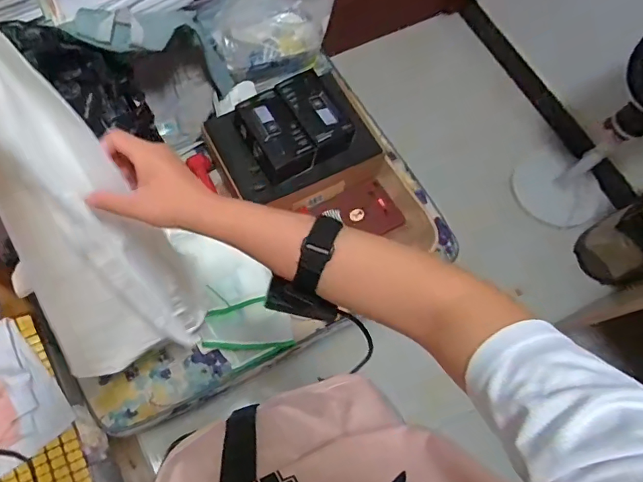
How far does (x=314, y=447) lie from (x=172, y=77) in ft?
2.999

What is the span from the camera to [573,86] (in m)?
1.574

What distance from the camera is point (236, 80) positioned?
3.753 feet

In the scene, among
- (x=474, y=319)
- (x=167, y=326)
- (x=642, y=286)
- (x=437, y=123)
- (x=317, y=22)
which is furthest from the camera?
(x=437, y=123)

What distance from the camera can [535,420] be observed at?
10.44 inches

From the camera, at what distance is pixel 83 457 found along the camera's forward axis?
0.765 m

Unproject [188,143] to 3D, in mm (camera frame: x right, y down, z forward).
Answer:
(-341, -240, 1113)

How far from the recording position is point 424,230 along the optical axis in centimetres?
110.0

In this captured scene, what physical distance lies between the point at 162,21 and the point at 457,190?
117.0 cm

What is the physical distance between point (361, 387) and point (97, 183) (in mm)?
348

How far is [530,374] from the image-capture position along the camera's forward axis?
0.950 feet

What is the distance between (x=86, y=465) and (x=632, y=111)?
4.995 feet

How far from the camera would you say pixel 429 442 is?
0.360 meters

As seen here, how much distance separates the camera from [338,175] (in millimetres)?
1071

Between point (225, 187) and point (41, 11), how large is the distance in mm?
498

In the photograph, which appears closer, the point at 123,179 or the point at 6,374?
the point at 123,179

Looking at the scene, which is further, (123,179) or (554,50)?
(554,50)

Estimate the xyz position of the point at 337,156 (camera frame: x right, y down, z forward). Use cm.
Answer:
(2.2, -17.8, 101.8)

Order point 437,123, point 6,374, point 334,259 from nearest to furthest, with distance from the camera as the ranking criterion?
point 334,259
point 6,374
point 437,123

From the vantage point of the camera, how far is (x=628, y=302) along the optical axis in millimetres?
1543

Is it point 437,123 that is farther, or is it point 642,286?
point 437,123

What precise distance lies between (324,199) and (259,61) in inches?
15.50

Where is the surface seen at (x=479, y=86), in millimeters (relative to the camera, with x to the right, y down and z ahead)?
(498, -500, 1683)
